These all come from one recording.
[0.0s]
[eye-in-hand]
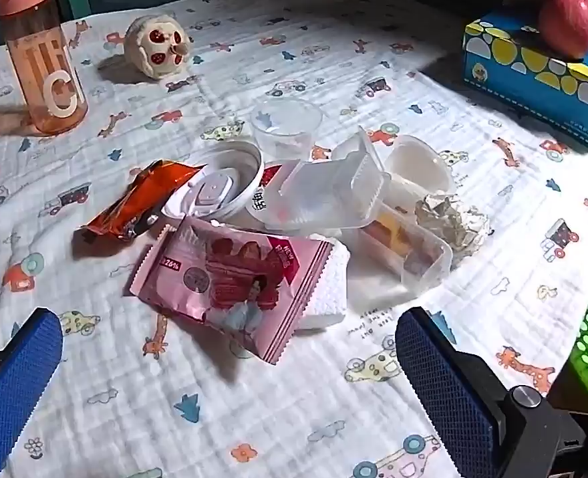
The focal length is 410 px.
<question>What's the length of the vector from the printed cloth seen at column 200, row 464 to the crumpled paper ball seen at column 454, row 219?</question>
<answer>22.1 cm</answer>
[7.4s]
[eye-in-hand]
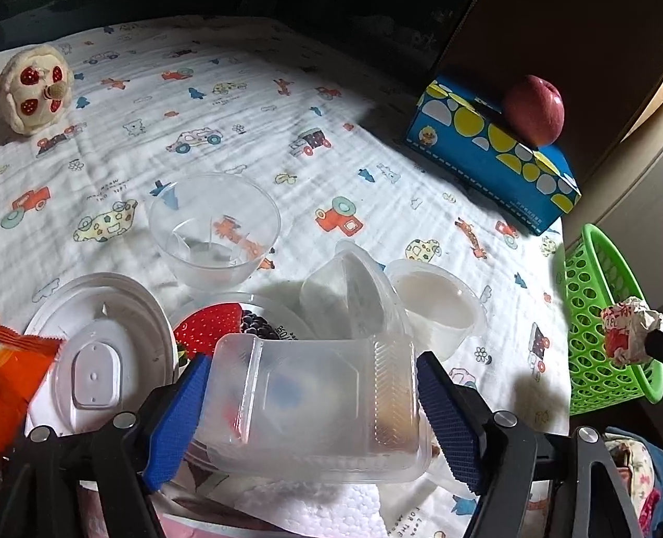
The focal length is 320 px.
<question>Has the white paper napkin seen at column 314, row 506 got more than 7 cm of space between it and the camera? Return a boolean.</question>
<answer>True</answer>
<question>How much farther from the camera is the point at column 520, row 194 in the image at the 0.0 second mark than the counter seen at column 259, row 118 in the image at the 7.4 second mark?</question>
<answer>5.7 cm</answer>
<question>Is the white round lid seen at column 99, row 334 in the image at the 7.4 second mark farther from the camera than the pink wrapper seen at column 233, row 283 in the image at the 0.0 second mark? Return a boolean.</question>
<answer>False</answer>
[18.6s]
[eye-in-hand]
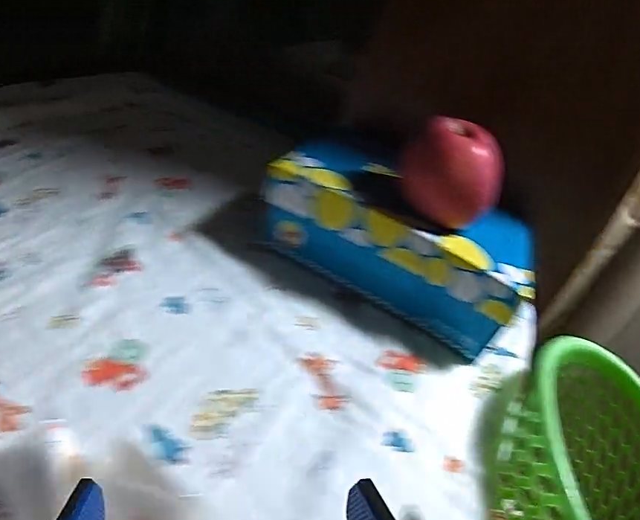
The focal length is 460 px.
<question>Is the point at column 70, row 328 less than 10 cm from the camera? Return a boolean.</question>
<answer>False</answer>
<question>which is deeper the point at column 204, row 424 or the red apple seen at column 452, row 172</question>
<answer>The red apple seen at column 452, row 172</answer>
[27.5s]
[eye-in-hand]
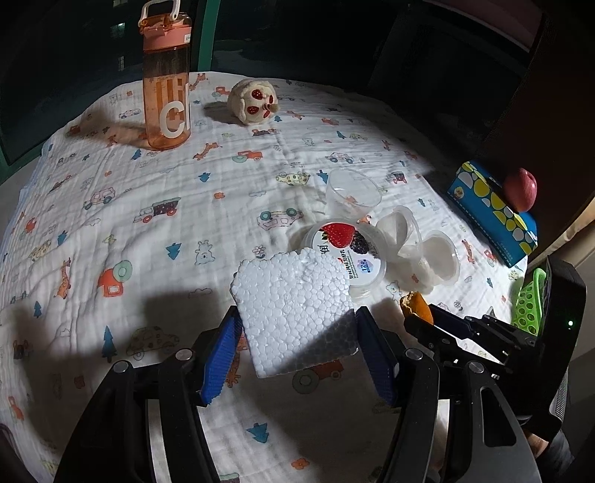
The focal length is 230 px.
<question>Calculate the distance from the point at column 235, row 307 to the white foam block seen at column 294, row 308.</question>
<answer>3.0 cm</answer>
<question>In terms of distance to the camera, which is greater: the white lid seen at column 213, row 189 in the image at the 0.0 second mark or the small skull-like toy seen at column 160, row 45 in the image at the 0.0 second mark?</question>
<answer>The small skull-like toy</answer>
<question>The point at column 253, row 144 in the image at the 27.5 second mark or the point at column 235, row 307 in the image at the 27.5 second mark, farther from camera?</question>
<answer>The point at column 253, row 144 in the image at the 27.5 second mark</answer>
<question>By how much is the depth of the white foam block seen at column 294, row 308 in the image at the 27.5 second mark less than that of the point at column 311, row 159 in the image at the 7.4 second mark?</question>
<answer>16.8 cm</answer>
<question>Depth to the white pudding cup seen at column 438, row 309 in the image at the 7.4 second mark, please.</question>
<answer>16.9 cm</answer>
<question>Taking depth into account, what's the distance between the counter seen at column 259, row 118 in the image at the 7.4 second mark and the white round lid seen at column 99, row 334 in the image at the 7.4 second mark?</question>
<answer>25.4 cm</answer>
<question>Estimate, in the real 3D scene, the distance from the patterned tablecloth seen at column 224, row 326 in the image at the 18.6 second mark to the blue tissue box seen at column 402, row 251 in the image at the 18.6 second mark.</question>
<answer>14.5 cm</answer>
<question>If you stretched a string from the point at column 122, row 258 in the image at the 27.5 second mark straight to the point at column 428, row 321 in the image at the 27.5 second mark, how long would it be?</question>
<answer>30.1 cm</answer>
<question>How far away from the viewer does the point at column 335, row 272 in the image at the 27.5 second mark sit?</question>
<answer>12.3 cm</answer>
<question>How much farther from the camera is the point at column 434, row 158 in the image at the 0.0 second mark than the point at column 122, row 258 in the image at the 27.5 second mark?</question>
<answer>12.0 cm</answer>
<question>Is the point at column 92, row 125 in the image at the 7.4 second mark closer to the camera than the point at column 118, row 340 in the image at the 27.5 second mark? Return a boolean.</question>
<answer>False</answer>
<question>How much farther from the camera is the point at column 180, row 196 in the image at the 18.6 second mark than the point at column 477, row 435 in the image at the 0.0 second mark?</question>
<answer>36.9 cm</answer>
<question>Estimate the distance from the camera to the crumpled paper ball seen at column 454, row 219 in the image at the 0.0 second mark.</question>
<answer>26.7 cm</answer>
